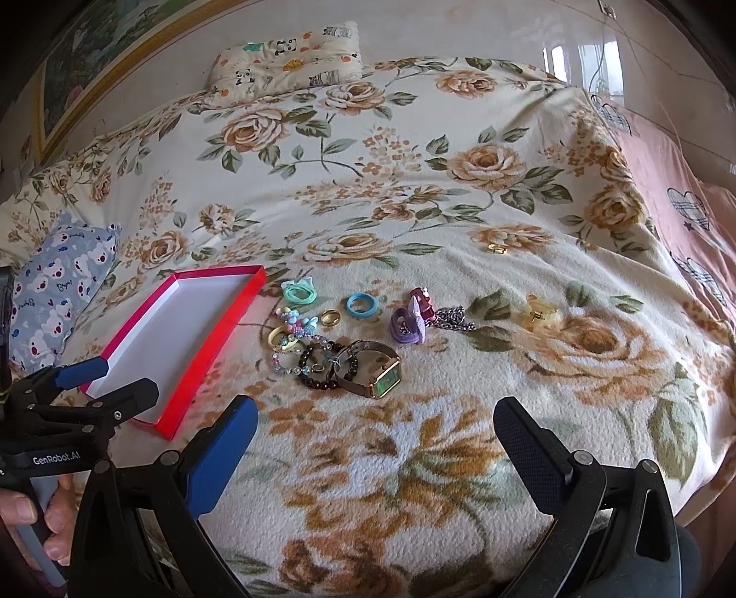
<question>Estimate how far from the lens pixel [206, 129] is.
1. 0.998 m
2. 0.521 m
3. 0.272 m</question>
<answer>2.</answer>
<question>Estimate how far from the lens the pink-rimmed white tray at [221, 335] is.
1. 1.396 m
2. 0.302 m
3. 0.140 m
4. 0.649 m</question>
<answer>2.</answer>
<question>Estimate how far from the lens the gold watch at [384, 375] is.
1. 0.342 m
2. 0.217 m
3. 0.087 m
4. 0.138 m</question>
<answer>2.</answer>
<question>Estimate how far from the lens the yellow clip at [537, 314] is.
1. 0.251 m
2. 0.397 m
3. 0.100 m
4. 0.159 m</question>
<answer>1.</answer>
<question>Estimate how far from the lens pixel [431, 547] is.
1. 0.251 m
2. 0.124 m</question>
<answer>2.</answer>
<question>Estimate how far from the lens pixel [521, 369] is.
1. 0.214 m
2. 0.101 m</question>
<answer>1.</answer>
